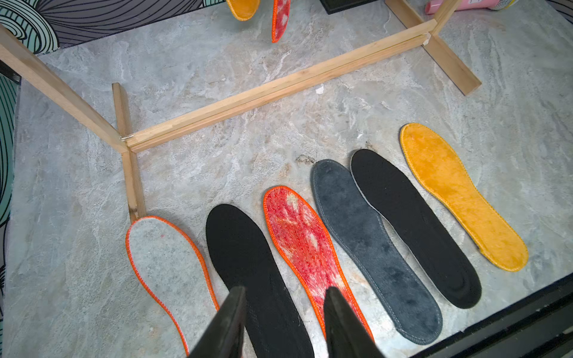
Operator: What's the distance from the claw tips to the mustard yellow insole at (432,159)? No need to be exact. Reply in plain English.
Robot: The mustard yellow insole at (432,159) sits 34 centimetres from the gripper's fingertips.
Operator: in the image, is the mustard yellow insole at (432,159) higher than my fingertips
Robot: Yes.
